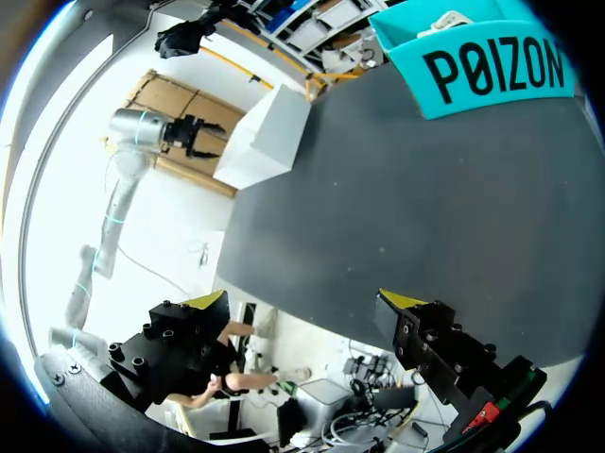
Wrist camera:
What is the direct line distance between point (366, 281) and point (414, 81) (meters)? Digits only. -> 0.325
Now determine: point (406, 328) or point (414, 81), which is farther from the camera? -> point (414, 81)
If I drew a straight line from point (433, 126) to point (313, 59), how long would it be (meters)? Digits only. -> 2.520
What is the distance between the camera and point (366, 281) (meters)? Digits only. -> 0.288
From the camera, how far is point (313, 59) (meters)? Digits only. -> 1.903
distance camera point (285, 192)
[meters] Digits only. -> 0.556
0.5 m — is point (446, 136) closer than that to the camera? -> yes
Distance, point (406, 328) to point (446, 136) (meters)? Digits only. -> 0.321
